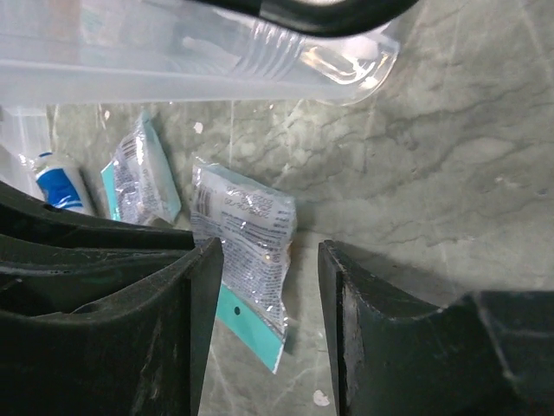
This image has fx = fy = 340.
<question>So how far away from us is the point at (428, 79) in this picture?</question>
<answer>11.2 centimeters</answer>
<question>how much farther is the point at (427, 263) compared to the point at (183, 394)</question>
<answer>3.5 centimeters</answer>
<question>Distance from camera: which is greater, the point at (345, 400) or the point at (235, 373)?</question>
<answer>The point at (235, 373)</answer>
